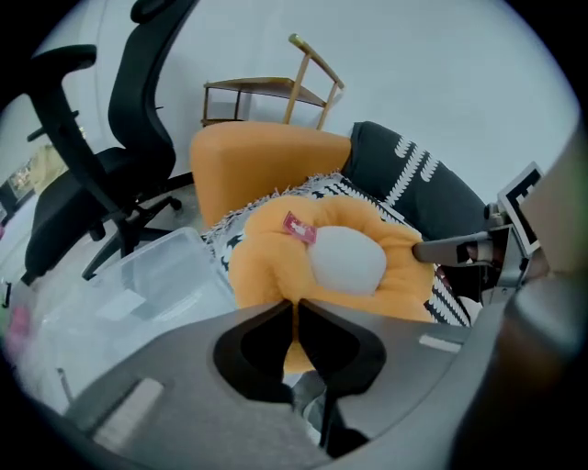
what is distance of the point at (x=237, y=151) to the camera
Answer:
17.2 cm
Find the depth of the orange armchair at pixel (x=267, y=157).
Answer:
22.1 cm
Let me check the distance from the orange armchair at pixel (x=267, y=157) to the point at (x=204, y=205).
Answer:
13.7 cm
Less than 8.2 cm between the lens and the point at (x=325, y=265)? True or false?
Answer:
false
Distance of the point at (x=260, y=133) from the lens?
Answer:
19.6 cm
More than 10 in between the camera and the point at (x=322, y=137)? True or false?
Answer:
true
